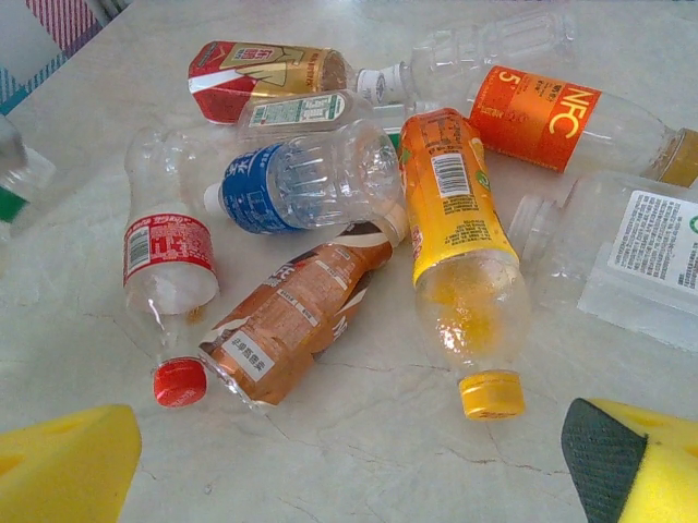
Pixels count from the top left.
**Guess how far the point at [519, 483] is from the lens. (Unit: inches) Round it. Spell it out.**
Nine inches

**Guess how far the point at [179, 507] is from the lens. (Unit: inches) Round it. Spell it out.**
Ten inches

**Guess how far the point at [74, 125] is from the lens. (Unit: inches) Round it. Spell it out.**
Twenty inches

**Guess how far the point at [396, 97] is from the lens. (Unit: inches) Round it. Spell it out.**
Fifteen inches

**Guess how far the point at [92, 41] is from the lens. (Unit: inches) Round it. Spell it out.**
Twenty-five inches

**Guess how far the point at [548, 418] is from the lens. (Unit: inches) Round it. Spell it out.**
Nine inches

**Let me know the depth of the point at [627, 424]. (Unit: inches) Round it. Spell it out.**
Three inches

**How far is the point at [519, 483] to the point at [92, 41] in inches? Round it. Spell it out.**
Thirty inches

